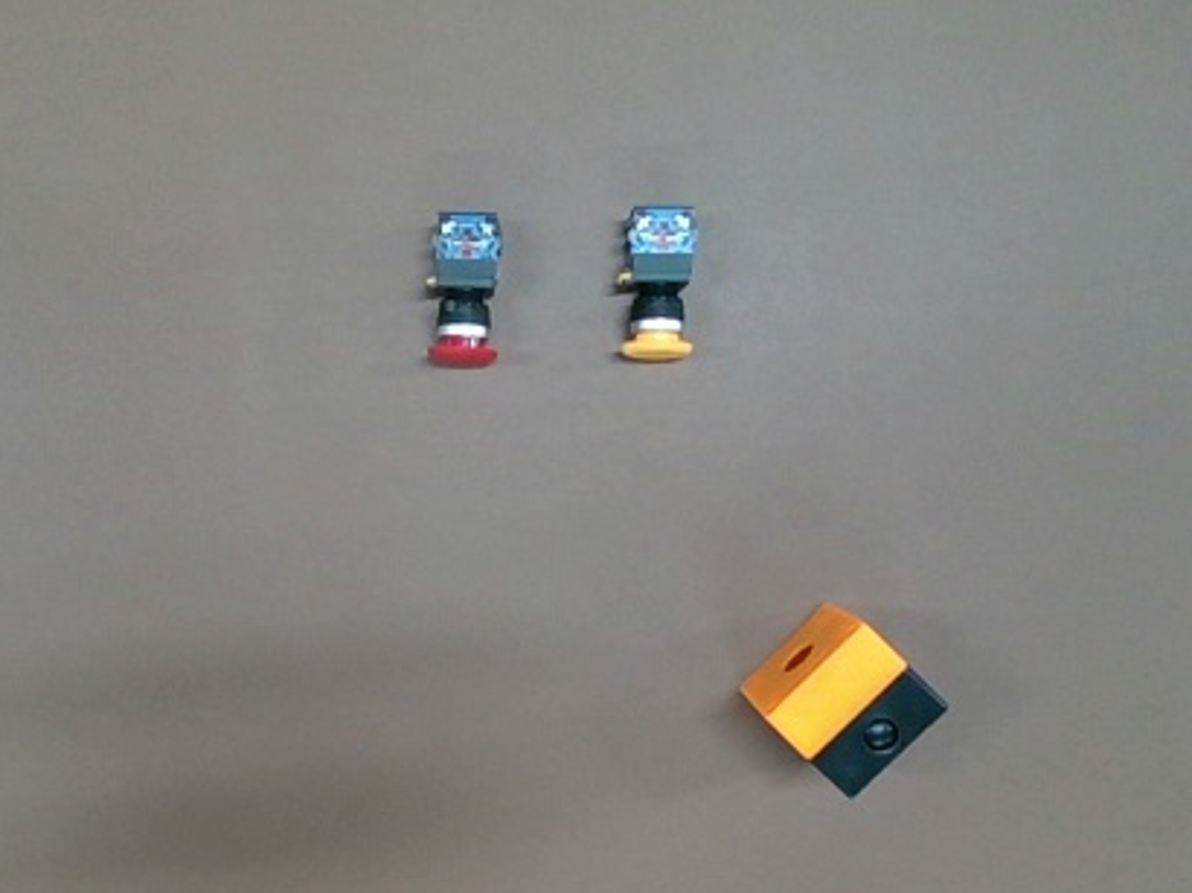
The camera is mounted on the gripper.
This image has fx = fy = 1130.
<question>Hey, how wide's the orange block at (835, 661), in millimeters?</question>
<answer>72</answer>
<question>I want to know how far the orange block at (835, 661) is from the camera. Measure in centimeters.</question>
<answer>58.5</answer>
